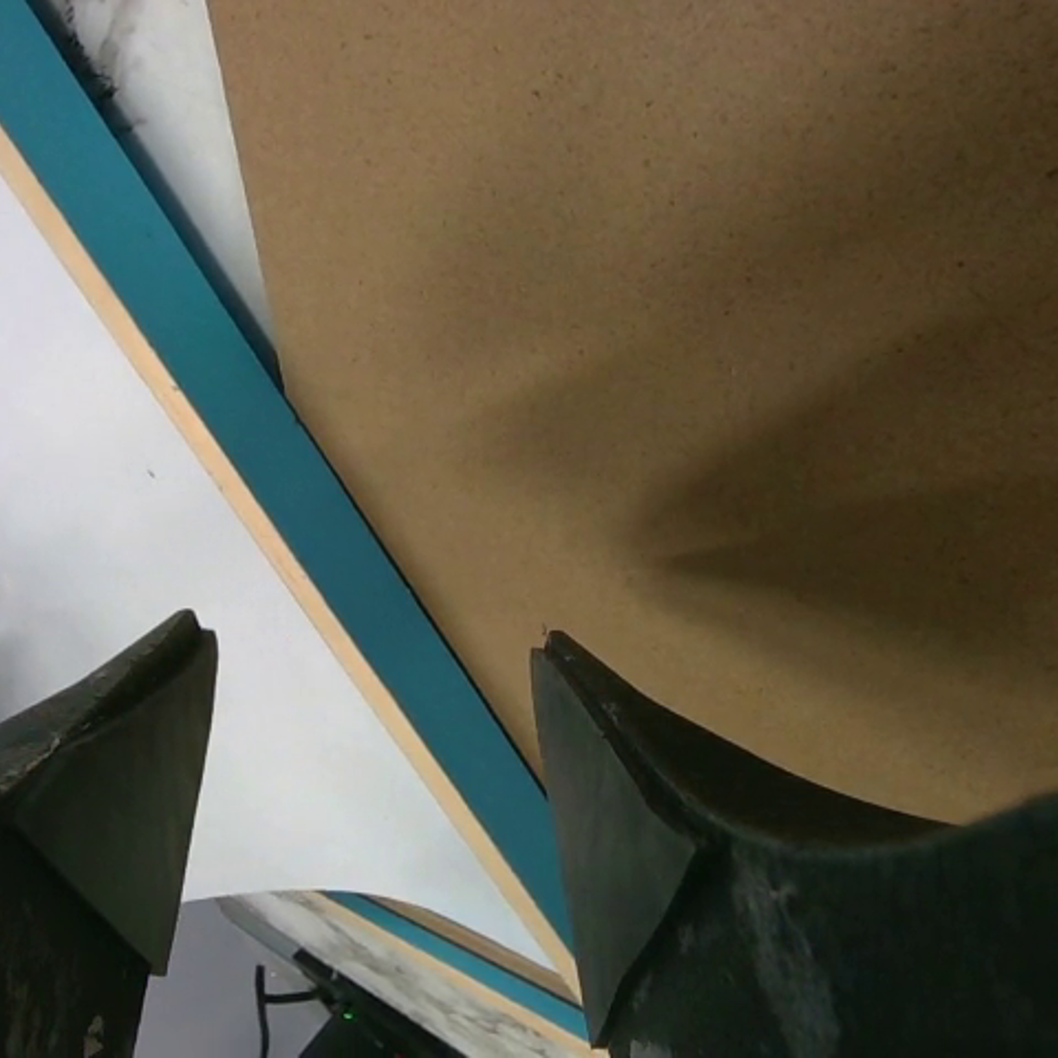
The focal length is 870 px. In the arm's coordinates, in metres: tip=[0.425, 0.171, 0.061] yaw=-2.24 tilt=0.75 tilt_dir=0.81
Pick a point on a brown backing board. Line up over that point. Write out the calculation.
Brown backing board: at (688, 314)
Going straight down, the gripper lands at: (517, 520)
Error right in the image ≈ 0.024 m
Error up in the image ≈ 0.056 m
Image right, in the arm's axes = (cos(yaw), sin(yaw)) = (cos(-2.24), sin(-2.24)) = (-0.620, -0.784)
Image up, in the arm's axes = (-sin(yaw), cos(yaw)) = (0.784, -0.620)
Move = error right × image right + error up × image up = 0.024 × (-0.620, -0.784) + 0.056 × (0.784, -0.620) = (0.029, -0.054) m
Target = tip + move = (0.425, 0.171) + (0.029, -0.054) = (0.454, 0.117) m
Length of the move = √(0.029² + (-0.054)²) = 0.061 m
Lined up already (within 0.02 m)? 0.061 ≥ 0.02, so no
